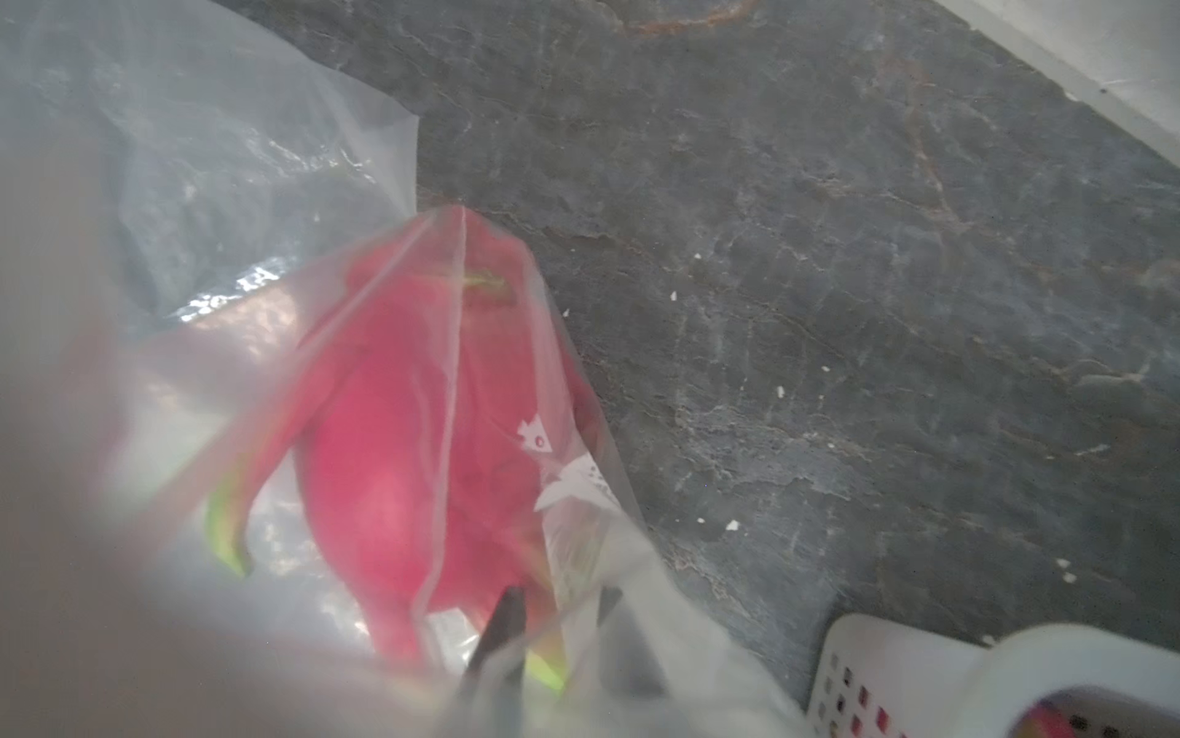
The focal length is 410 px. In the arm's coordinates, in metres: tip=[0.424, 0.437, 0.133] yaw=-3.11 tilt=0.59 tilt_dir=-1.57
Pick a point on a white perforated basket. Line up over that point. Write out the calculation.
White perforated basket: pixel (965, 703)
Going straight down, the gripper lands at: (565, 507)
Gap right in the image ≈ 0.102 m
Gap up in the image ≈ -0.026 m
Image right, in the arm's axes = (cos(yaw), sin(yaw)) = (cos(-3.11), sin(-3.11)) = (-1.000, -0.032)
Image up, in the arm's axes = (-sin(yaw), cos(yaw)) = (0.032, -1.000)
Move = gap right * image right + gap up * image up = 0.102 * (-1.000, -0.032) + (-0.026) * (0.032, -1.000) = (-0.103, 0.023) m
Goal = tip + move = (0.424, 0.437) + (-0.103, 0.023) = (0.321, 0.460) m
Length of the move = sqrt((-0.103)^2 + 0.023^2) = 0.106 m
Lined up already (within 0.02 m)? 0.106 >= 0.02, so no
